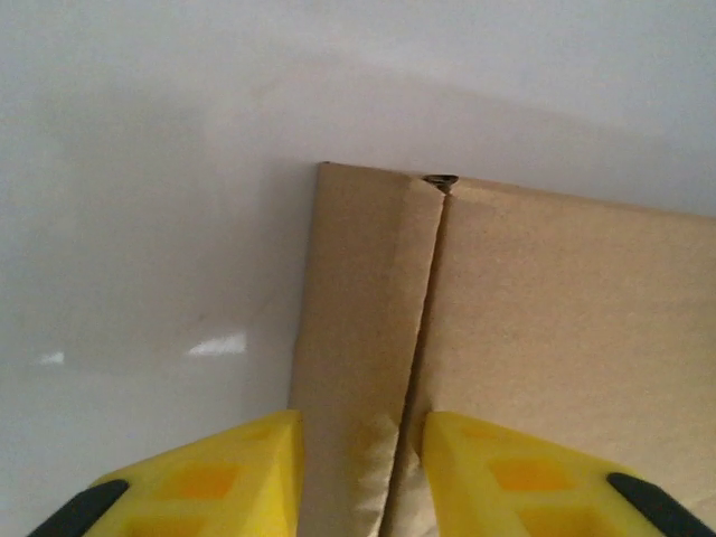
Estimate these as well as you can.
Which lies at a shorter distance from the camera: point column 471, row 247 or point column 314, row 429? Tell me briefly. Answer: Point column 471, row 247, it seems.
Given point column 535, row 177 and point column 299, row 227, return the one farther from the camera. Tell me briefly. Answer: Point column 535, row 177 sits farther back.
Point column 91, row 357 closer than 15 cm to the lens? Answer: Yes
dist point column 471, row 247 to point column 483, row 284? Tell me briefly. Answer: The distance is about 0.9 cm.
Give me the depth of point column 279, row 217. Tell me briefly. Answer: Point column 279, row 217 sits about 11.9 cm away.
How distant is point column 91, row 357 from point column 299, row 227? Tell me briefly. Answer: About 6.1 cm.
distance camera point column 483, row 284
Tell me briefly. Answer: Roughly 9.3 cm.
Point column 279, row 217 from point column 314, row 429, distance? Tell me briefly. Answer: Estimated: 5.7 cm.
